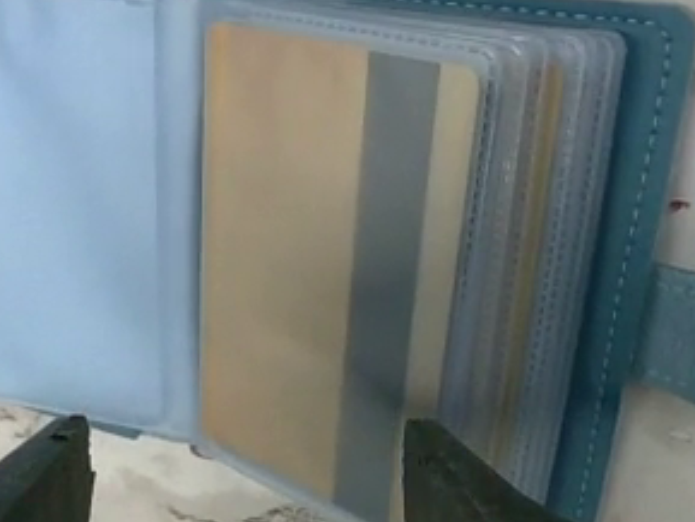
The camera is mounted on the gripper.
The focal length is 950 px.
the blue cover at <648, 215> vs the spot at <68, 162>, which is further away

The spot at <68, 162>

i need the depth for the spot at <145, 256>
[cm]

Roughly 18.6 cm

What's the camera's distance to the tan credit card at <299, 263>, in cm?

Roughly 16.7 cm

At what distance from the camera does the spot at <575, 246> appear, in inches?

Roughly 6.0 in

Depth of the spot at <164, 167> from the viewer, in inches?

Roughly 7.0 in

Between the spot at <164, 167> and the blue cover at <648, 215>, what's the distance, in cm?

Roughly 8.6 cm

